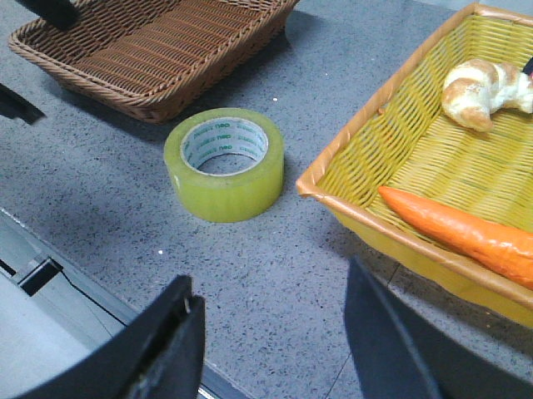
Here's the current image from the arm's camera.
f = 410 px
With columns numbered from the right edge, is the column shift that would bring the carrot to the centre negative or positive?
positive
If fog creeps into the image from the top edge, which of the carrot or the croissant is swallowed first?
the croissant
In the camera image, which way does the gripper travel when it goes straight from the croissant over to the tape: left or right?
left
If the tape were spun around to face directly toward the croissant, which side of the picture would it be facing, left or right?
right
